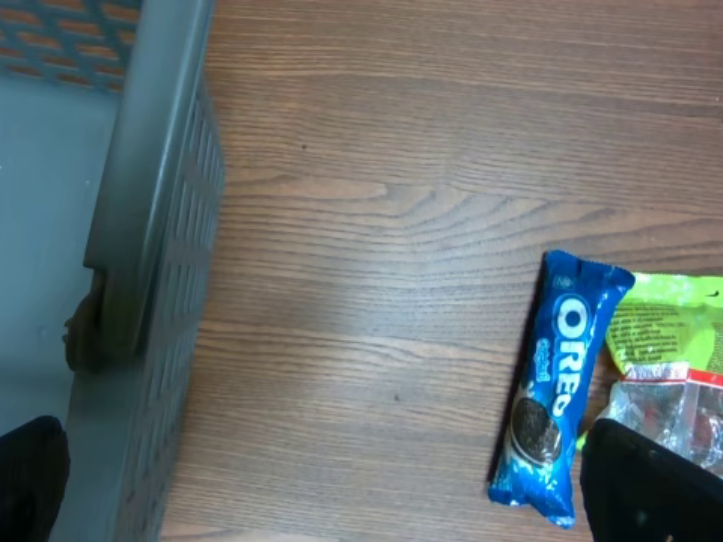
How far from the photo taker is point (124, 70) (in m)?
0.320

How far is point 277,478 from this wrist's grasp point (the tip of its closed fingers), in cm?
31.8

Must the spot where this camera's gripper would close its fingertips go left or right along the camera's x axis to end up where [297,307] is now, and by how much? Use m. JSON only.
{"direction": "left", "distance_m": 0.042}

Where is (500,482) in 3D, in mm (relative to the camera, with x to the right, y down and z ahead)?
(105, 162, 383)

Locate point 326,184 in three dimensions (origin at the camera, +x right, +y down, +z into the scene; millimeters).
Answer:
(-29, -69, 390)

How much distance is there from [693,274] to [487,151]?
0.653 ft

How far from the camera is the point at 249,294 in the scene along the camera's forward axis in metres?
0.381

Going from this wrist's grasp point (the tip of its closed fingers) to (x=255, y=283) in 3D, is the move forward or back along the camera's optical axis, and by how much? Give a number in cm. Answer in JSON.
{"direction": "forward", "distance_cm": 28.7}

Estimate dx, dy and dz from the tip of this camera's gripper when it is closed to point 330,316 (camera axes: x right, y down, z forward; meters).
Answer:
(-0.016, 0.002, 0.293)

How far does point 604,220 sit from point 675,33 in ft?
0.556

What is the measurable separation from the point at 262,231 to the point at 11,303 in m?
0.204

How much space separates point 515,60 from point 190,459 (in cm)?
41.5

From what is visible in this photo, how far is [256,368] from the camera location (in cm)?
38.0

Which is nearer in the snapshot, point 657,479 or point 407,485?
point 657,479

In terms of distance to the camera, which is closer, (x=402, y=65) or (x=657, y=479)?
(x=657, y=479)

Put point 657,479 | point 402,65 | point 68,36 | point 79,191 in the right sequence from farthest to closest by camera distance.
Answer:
1. point 402,65
2. point 79,191
3. point 68,36
4. point 657,479

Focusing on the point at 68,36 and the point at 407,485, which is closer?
the point at 68,36

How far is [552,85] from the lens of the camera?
1.363 ft

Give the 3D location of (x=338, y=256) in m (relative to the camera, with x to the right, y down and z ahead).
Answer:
(-0.020, -0.011, 0.390)

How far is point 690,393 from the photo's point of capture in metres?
0.379

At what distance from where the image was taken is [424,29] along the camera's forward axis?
0.404 metres

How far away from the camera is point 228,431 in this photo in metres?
0.376

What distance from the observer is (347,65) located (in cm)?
39.6

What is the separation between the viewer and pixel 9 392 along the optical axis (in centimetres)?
35.4

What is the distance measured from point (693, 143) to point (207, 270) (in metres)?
0.411

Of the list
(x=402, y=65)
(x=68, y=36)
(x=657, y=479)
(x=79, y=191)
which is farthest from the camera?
(x=402, y=65)

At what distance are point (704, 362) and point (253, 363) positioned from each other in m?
0.337
